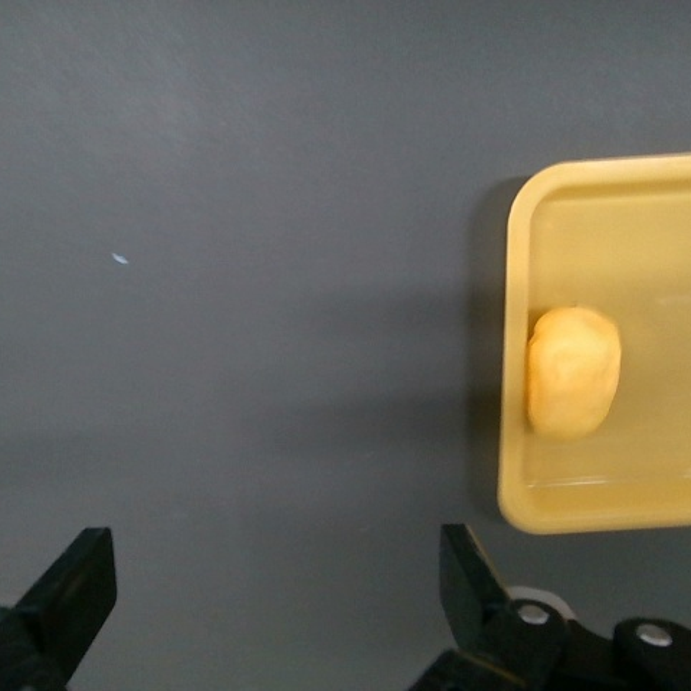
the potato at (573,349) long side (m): 0.087
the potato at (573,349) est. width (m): 0.057
